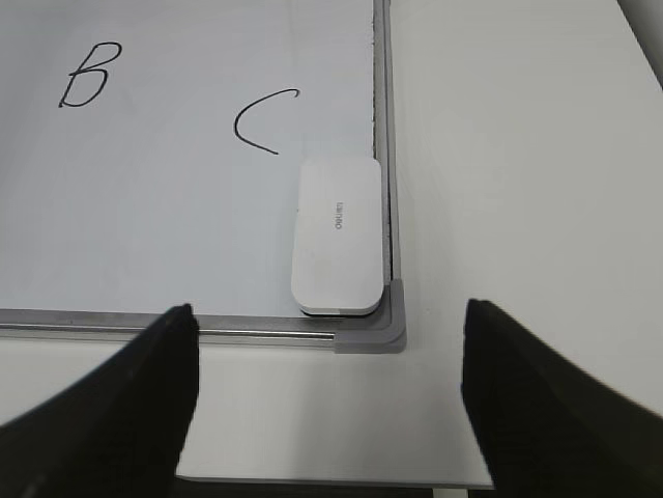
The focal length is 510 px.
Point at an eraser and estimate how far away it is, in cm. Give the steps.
Pixel: (337, 233)
Edge pixels: (294, 236), (383, 236)
Apparent size = 383 − 294 = 89 px
Real size ≈ 6.2 cm
Depth = focal length × real size / apparent size = 510 × 6.2 / 89 = 35.5 cm
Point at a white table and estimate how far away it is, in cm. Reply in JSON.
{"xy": [518, 156], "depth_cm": 42.4}
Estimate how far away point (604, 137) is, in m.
0.431
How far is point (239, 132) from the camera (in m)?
0.443
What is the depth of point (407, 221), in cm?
39.0
